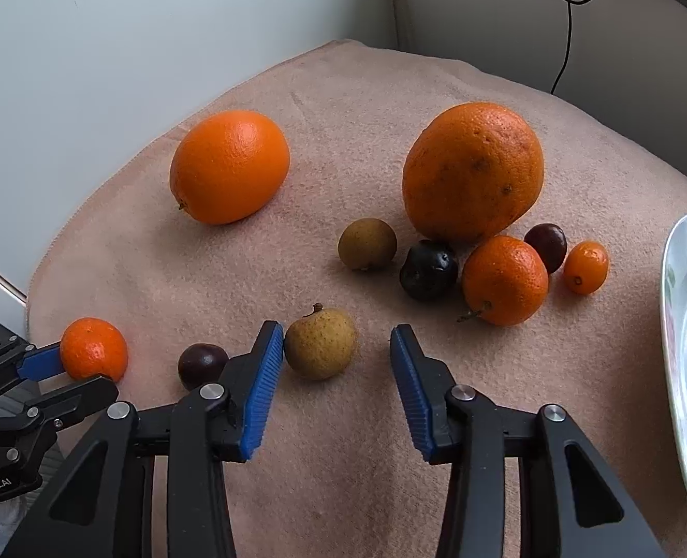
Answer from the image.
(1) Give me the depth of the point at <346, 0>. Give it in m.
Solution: It's 0.297 m away.
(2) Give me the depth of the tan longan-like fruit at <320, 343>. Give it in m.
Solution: It's 0.114 m away.
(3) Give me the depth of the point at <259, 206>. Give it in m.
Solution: It's 0.174 m away.
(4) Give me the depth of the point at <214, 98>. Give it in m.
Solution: It's 0.267 m away.
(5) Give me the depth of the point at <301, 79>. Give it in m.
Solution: It's 0.273 m away.
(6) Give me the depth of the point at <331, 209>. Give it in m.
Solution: It's 0.175 m away.
